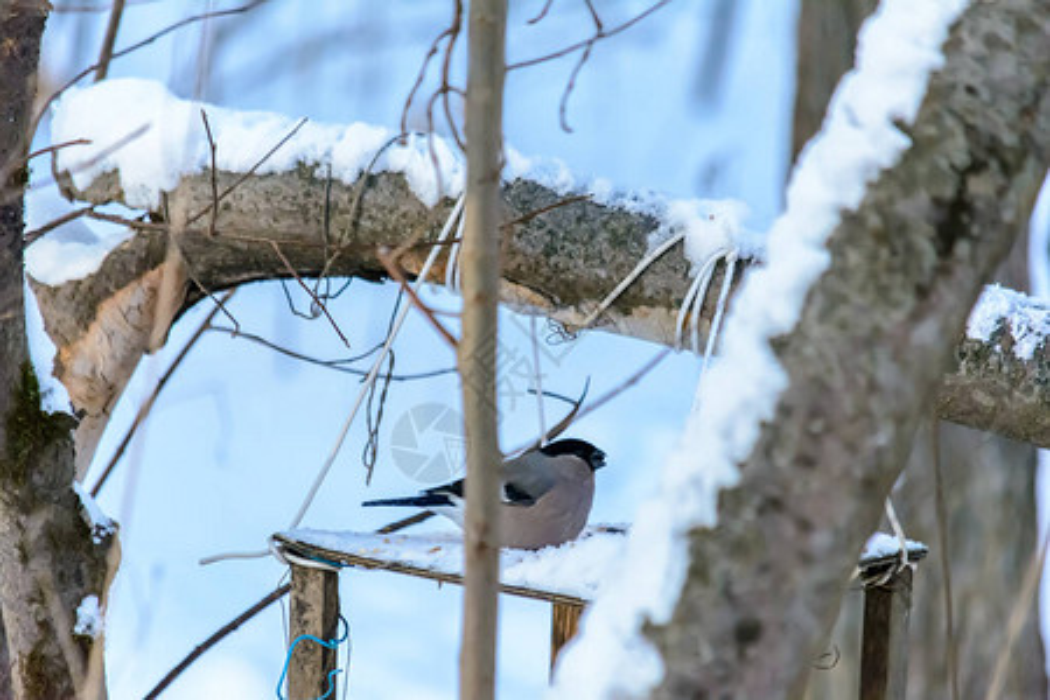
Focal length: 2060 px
* **the wooden plank at pixel (409, 570) z distance from camera:** 1087 millimeters
* **the bird z distance from camera:** 1170 millimeters
* **the spot at (1041, 94) z distance from camera:** 771 millimeters
* **the spot at (943, 12) z distance from camera:** 784 millimeters
* **the spot at (682, 582) z distance from camera:** 751 millimeters
* **the spot at (722, 262) z distance from camera:** 1171 millimeters
